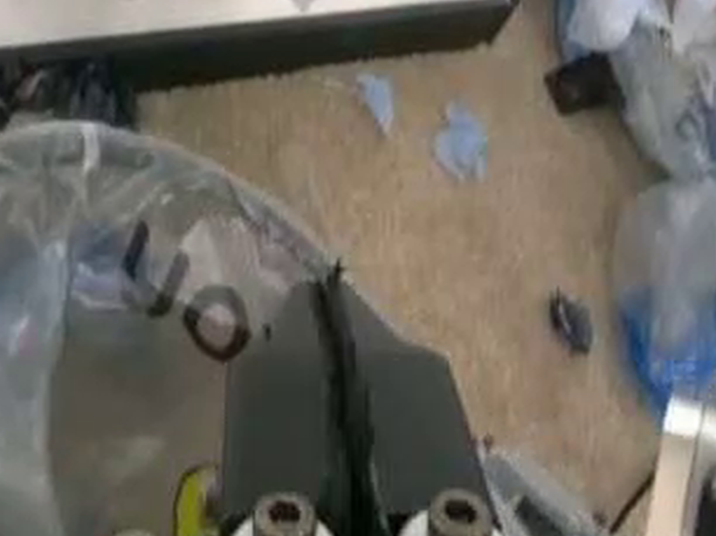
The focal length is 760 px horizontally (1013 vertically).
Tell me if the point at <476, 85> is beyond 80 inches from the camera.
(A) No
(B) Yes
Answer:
A
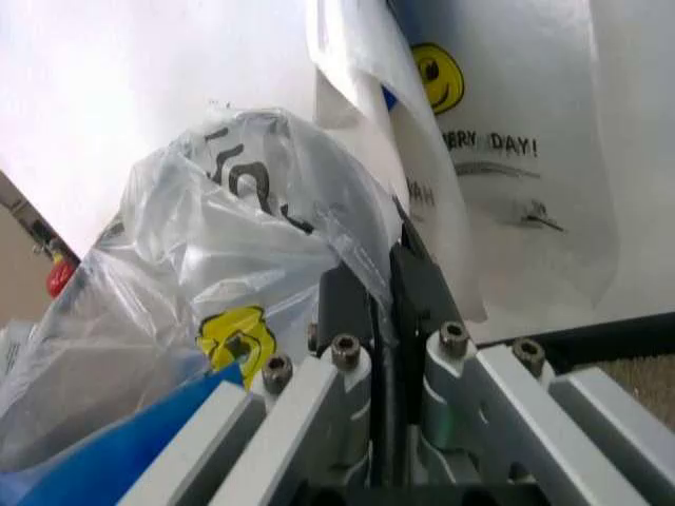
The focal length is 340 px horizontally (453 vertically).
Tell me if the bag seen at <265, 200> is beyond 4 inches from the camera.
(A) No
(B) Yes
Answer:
B
